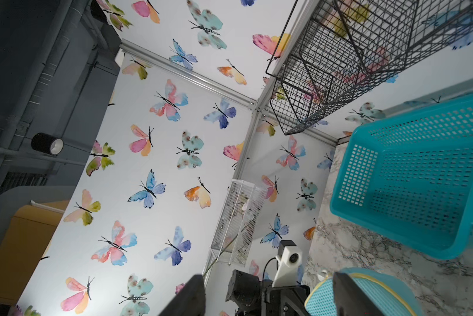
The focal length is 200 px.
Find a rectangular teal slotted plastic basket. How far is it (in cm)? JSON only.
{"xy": [417, 184], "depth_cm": 47.7}
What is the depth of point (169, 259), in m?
0.779
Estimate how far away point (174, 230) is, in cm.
79.1
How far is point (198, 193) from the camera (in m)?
0.819
